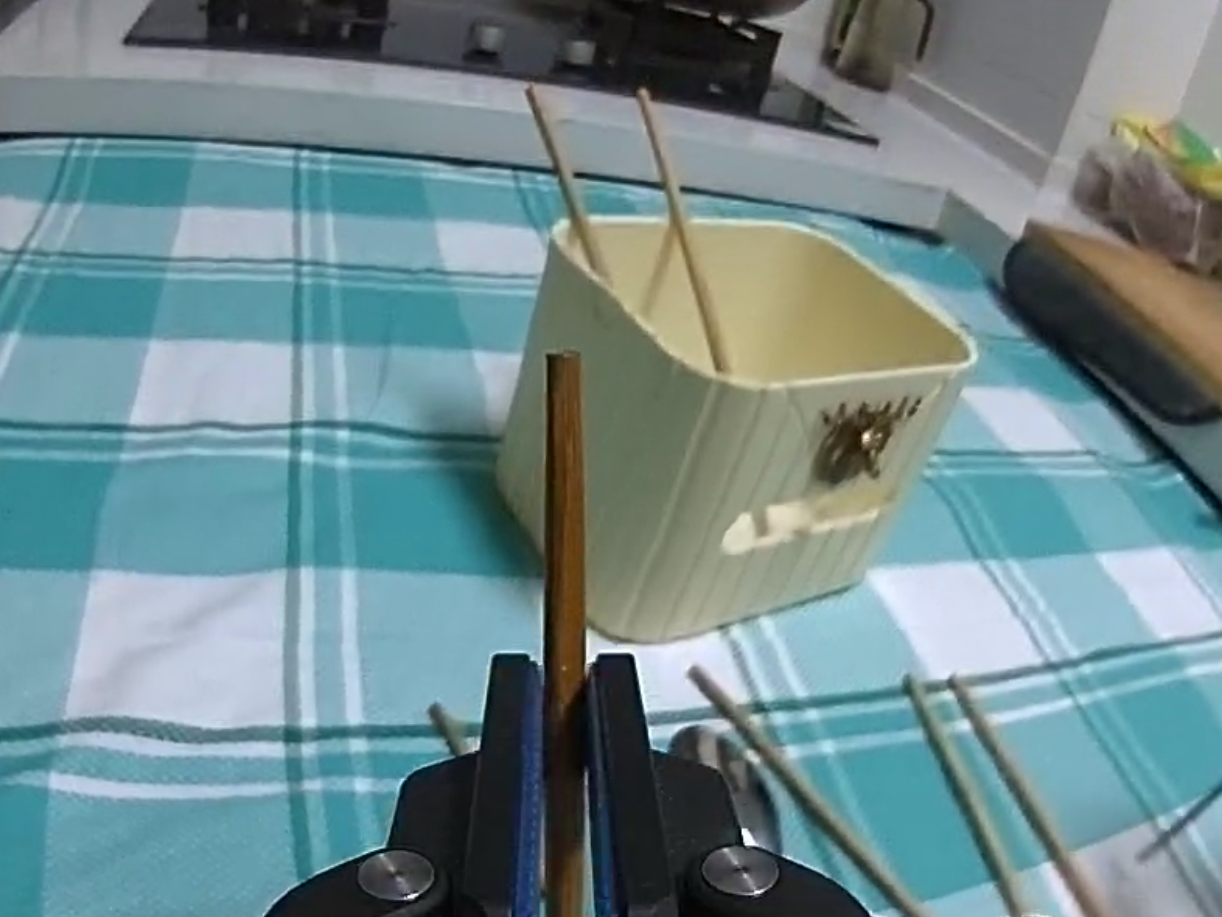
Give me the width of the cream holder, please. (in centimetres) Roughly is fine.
Approximately 17 cm.
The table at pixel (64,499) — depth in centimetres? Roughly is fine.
Approximately 36 cm.
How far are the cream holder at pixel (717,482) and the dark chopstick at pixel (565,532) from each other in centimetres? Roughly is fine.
Approximately 20 cm.
